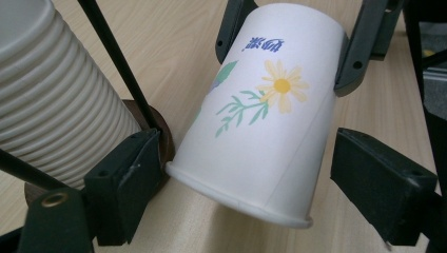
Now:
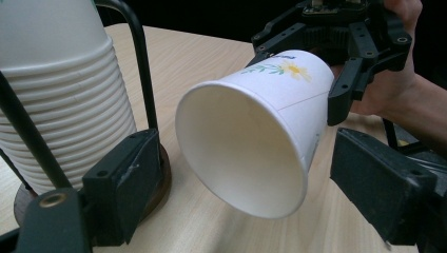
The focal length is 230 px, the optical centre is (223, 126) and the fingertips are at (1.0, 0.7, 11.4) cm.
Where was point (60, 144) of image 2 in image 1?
[34, 148]
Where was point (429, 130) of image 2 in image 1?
out of view
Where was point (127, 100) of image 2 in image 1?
[99, 76]
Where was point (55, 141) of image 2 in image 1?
[24, 147]
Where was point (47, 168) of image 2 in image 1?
[31, 177]
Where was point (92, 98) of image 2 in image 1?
[49, 91]
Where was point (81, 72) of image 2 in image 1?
[19, 64]
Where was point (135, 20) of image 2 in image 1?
out of view
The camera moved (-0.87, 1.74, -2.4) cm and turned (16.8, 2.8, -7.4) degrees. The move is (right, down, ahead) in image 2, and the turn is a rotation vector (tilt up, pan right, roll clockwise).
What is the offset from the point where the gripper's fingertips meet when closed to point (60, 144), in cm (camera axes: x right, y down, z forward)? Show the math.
In image 1: (34, 148)
Lens distortion: small
Corrected for the turn = (34, 148) rotated by (-16.8, -2.8, 7.4) degrees = (-4, 194)
Disparity in x = -4 - 60 = -64 px
Pixels from centre = -4 - 223 = -227 px
Depth = (focal length * move right - pixels from centre * move ahead) / disparity = (230 * (-0.87) - (-227) * (-2.4)) / (-64) = (-200.1 - 544.8) / (-64) = -744.9 / (-64) = 11.6 cm
Right of the camera = (x - centre x) * depth / focal length = (60 - 223) * 11.6 / 230 = -8.2 cm
Down from the camera = (y - centre y) * depth / focal length = (144 - 126) * 11.6 / 230 = 0.9 cm
From the fingertips = (right, down, depth) - fingertips = (-8.2, 0.9, 11.6) - (1.0, 0.7, 11.4) = (-9.2, 0.2, 0.2) cm
Between the fingers? no
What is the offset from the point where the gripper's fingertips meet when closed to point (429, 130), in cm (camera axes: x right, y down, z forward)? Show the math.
In image 1: out of view, so can't triangulate
Depth ~ 22.3 cm
Right of the camera ~ 20.2 cm
Down from the camera ~ 0.3 cm
From the fingertips = (right, down, depth) - fingertips = (20.2, 0.3, 22.3) - (1.0, 0.7, 11.4) = (19.2, -0.4, 10.9) cm
Between the fingers? no
